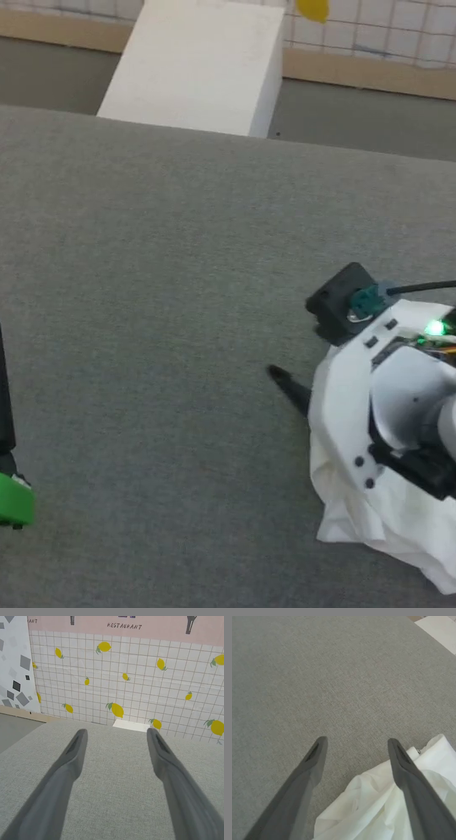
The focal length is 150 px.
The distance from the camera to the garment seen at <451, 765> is 160 mm.
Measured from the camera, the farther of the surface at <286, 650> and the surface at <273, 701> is the surface at <286, 650>.
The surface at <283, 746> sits 188 mm from the camera.
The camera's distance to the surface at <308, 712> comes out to 203 mm.
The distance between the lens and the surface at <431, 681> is 224 mm.
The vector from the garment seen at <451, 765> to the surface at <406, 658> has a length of 176 mm.
